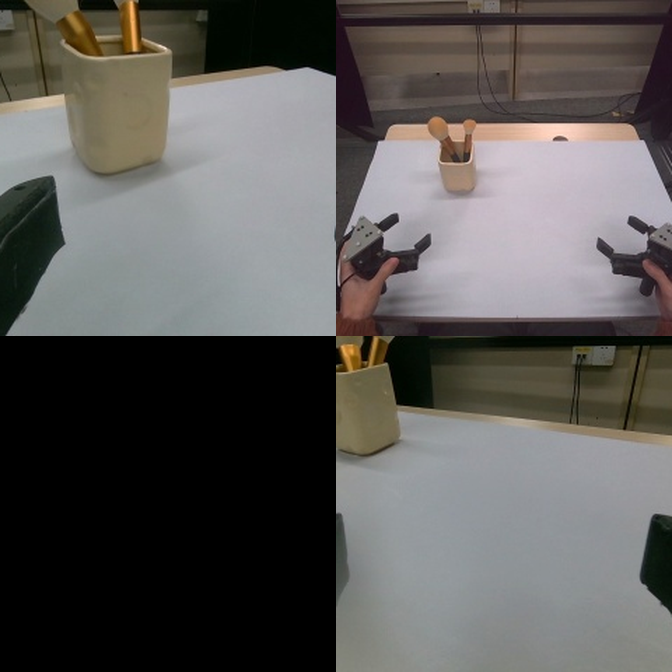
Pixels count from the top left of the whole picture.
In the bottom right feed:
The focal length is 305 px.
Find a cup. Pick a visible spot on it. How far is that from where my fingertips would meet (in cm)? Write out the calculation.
Where the fingertips would meet: at (489, 521), depth: about 11.2 cm
Cup: at (357, 406), depth: about 37.7 cm
Ahead = object depth - fingertip depth = 37.7 - 11.2 = 26.5 cm
Right of the fingertips: about -14.3 cm
Down from the fingertips: about -12.7 cm
Distance = sqrt(ahead^2 + right^2 + down^2) = sqrt(26.5^2 + (-14.3)^2 + (-12.7)^2) = 32.7 cm
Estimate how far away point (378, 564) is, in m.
0.23
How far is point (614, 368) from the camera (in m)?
1.28
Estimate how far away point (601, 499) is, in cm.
28.3
